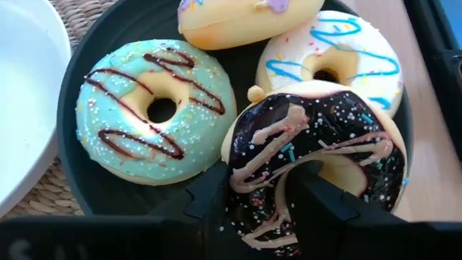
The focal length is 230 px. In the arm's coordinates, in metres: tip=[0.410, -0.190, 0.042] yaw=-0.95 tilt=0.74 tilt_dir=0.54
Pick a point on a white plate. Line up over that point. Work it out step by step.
White plate: pixel (36, 51)
Spot straight below the gripper: (254, 173)
Offset right in the picture ≈ -0.129 m
Offset up in the picture ≈ 0.074 m
Picture right, in the arm's axes = (cos(yaw), sin(yaw)) = (cos(-0.95), sin(-0.95)) = (0.582, -0.813)
Picture up, in the arm's axes = (-sin(yaw), cos(yaw)) = (0.813, 0.582)
Move = offset right · picture right + offset up · picture up = -0.129 · (0.582, -0.813) + 0.074 · (0.813, 0.582) = (-0.015, 0.148) m
Target = tip + move = (0.410, -0.190) + (-0.015, 0.148) = (0.395, -0.042) m
Length of the move = √((-0.015)² + 0.148²) = 0.149 m
Lined up already (within 0.02 m)? 0.149 ≥ 0.02, so no
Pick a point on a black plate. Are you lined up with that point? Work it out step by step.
Black plate: pixel (138, 20)
Spot straight below the gripper: (254, 173)
Offset right in the picture ≈ -0.067 m
Offset up in the picture ≈ 0.091 m
Picture right, in the arm's axes = (cos(yaw), sin(yaw)) = (cos(-0.95), sin(-0.95)) = (0.582, -0.813)
Picture up, in the arm's axes = (-sin(yaw), cos(yaw)) = (0.813, 0.582)
Move = offset right · picture right + offset up · picture up = -0.067 · (0.582, -0.813) + 0.091 · (0.813, 0.582) = (0.035, 0.107) m
Target = tip + move = (0.410, -0.190) + (0.035, 0.107) = (0.445, -0.083) m
Length of the move = √(0.035² + 0.107²) = 0.113 m
Lined up (within 0.02 m)? 0.113 ≥ 0.02, so no
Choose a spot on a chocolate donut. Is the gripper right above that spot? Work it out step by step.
Chocolate donut: pixel (310, 122)
Spot straight below the gripper: (254, 173)
Offset right in the picture ≈ 0.013 m
Offset up in the picture ≈ 0.010 m
Picture right, in the arm's axes = (cos(yaw), sin(yaw)) = (cos(-0.95), sin(-0.95)) = (0.582, -0.813)
Picture up, in the arm's axes = (-sin(yaw), cos(yaw)) = (0.813, 0.582)
Move = offset right · picture right + offset up · picture up = 0.013 · (0.582, -0.813) + 0.010 · (0.813, 0.582) = (0.016, -0.005) m
Target = tip + move = (0.410, -0.190) + (0.016, -0.005) = (0.426, -0.195) m
Length of the move = √(0.016² + (-0.005)²) = 0.017 m
Lined up (within 0.02 m)? 0.017 < 0.02, so yes
